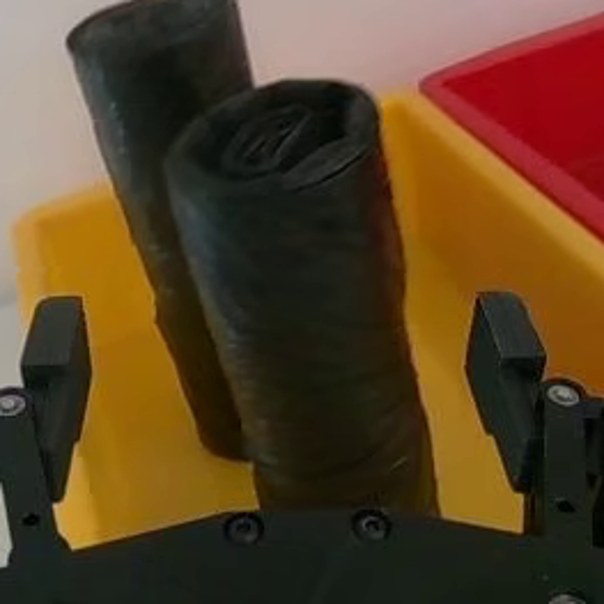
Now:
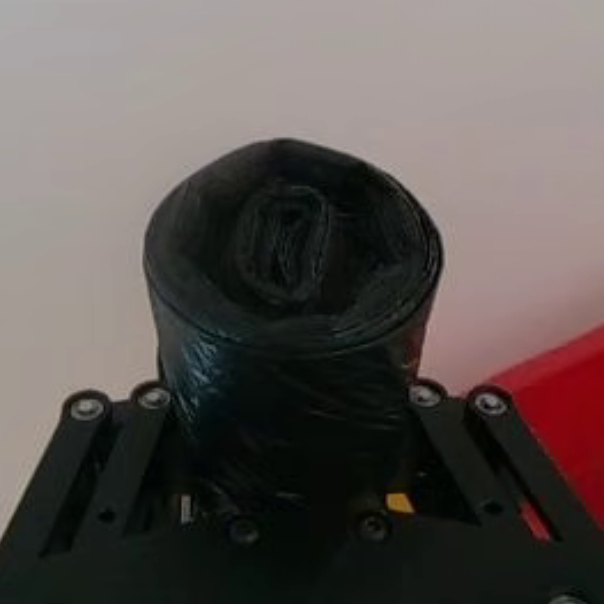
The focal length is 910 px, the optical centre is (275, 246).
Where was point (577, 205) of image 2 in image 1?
out of view
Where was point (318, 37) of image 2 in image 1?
out of view
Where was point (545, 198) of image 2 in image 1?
out of view
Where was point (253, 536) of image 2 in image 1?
on the gripper
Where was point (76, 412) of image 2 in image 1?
on the gripper
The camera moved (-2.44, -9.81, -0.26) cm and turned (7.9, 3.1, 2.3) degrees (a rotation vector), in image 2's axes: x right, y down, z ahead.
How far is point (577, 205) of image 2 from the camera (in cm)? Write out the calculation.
Match in image 1: out of view, so can't triangulate
Estimated depth ≈ 48.7 cm
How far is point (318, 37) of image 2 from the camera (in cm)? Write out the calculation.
Match in image 1: out of view, so can't triangulate
Estimated depth ≈ 39.6 cm
